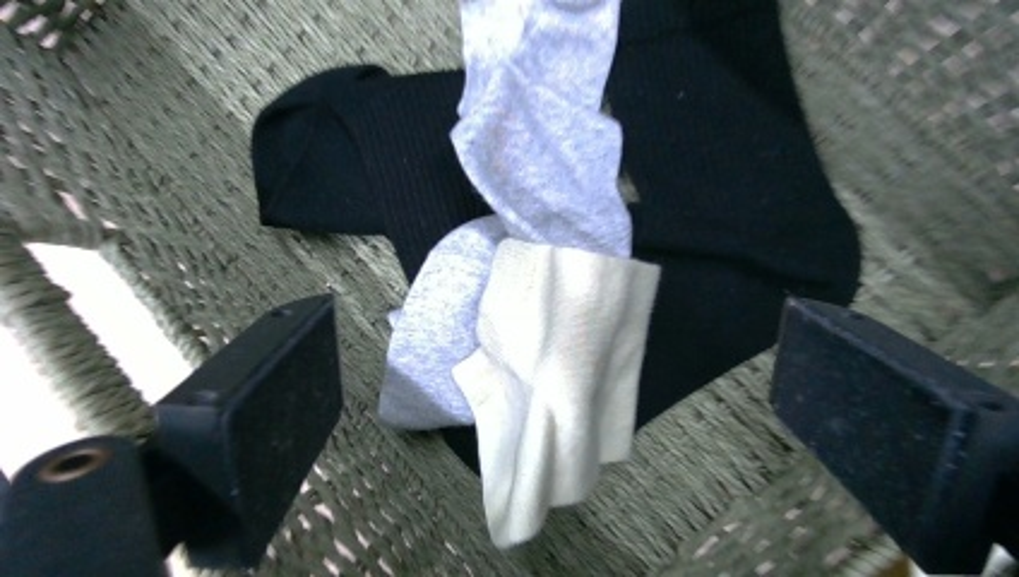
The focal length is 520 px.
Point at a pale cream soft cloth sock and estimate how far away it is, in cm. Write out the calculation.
Location: (546, 378)
Edges: (521, 542), (568, 248)
Size in the image = √((568 - 521)² + (542 - 248)²) = 298 px
Real size ≈ 8.6 cm
Distance = focal length × real size / size in the image = 520 × 8.6 / 298 = 15.0 cm
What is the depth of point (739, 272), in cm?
20.5
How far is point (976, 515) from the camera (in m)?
0.062
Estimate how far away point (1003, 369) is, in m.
0.159
